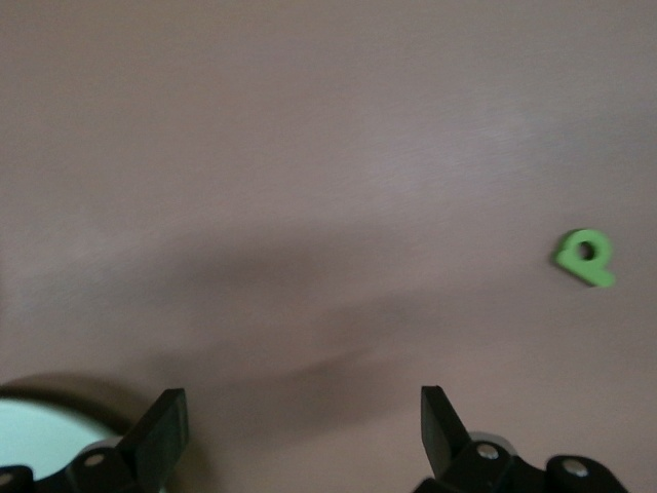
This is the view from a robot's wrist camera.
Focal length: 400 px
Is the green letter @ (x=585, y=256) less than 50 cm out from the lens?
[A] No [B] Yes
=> B
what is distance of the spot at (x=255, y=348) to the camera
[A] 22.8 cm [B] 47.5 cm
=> A
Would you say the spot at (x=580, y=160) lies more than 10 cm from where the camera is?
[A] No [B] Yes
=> B
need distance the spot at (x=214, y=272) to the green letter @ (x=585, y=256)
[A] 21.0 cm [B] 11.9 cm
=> A
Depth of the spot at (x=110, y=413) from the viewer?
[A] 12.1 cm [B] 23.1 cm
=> B
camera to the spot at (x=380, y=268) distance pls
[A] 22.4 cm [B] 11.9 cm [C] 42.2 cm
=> A
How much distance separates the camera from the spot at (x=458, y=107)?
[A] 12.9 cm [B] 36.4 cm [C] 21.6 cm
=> C
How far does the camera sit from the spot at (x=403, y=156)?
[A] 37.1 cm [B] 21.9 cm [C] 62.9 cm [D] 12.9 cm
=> B
